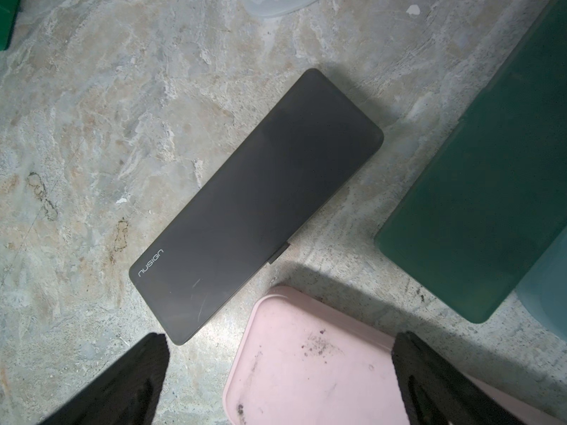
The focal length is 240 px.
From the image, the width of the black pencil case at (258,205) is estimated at 2.8 in.
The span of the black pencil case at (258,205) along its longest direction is 7.6 in.
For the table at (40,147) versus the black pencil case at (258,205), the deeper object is the table.
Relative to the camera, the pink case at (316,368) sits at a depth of 5.7 in.
